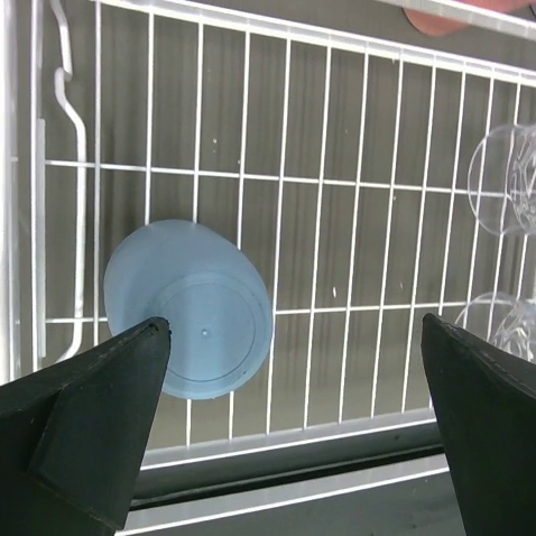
Looking down the gripper's axis, the fingertips are behind the dish rack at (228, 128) by 18.3 centimeters.
The lateral move that lines the hand up with the blue cup is 4.2 centimeters to the left.
The along-axis distance from the fingertips to the blue cup works out to 2.0 centimeters.
To line up with the dish rack, the gripper must shift left.
